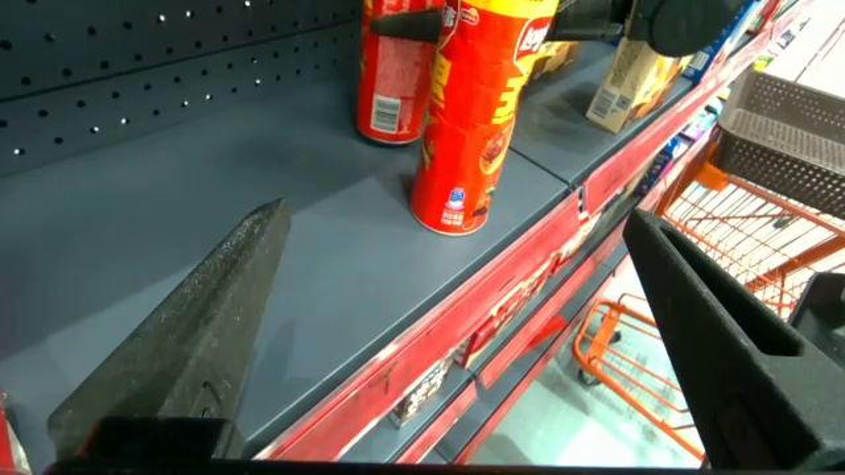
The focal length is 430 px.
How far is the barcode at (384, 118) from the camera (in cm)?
37.9
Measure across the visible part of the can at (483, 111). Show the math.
Actual span ~ 5.7 cm
Opposite edges: (430, 94), (514, 122)
Span in pixels = sqrt((514 - 430)**2 + (122 - 94)**2) = 89 px
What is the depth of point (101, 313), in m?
0.250
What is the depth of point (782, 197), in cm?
75.0
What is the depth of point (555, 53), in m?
0.549
